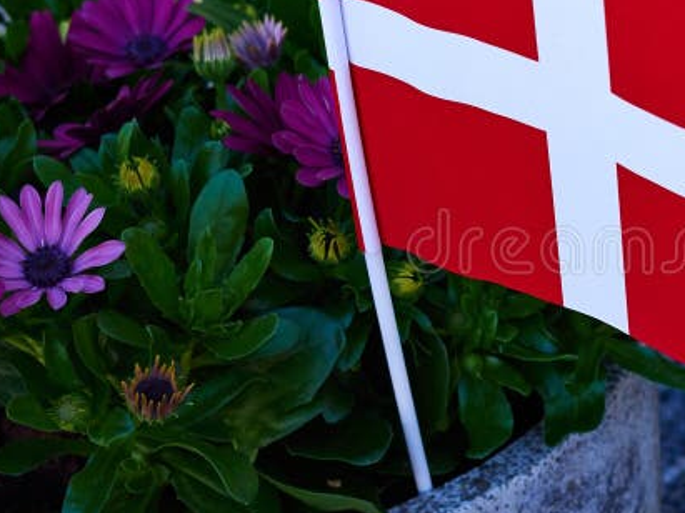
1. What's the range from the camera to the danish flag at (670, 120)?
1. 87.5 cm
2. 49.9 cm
1
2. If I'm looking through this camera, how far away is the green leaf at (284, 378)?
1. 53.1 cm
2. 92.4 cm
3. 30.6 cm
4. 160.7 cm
2
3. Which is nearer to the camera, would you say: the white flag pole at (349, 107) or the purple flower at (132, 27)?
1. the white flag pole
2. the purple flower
1
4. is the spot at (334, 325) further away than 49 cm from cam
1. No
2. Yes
2
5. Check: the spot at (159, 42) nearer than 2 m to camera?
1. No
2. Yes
2
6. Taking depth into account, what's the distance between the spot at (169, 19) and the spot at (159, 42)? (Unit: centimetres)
1.3 cm
